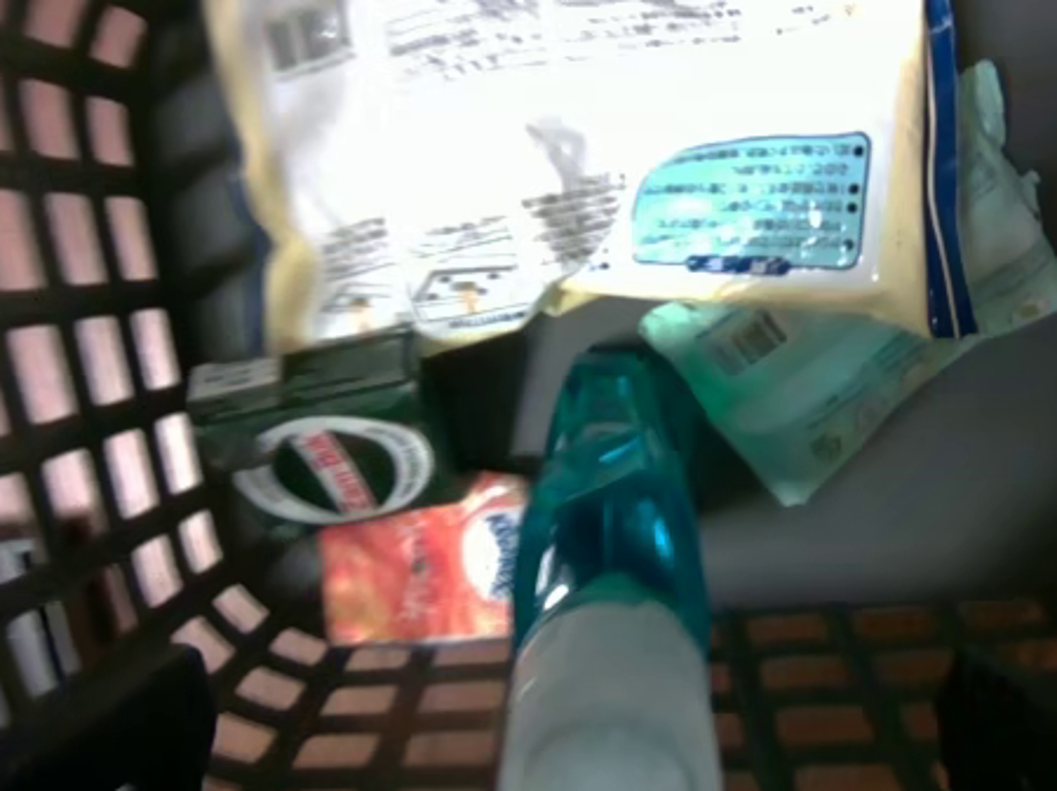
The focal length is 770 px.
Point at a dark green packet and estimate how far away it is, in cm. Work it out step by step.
Position in the image: (313, 421)
Edges: (206, 459), (436, 410)
Span in the image = √((436 − 206)² + (459 − 410)²) = 235 px
True span ≈ 6.5 cm
Distance from the camera = focal length × true span / span in the image = 770 × 6.5 / 235 = 21.3 cm
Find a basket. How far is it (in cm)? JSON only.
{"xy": [41, 564], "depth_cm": 19.5}
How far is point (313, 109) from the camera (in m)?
0.21
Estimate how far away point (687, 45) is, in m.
0.20
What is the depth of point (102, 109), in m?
0.23
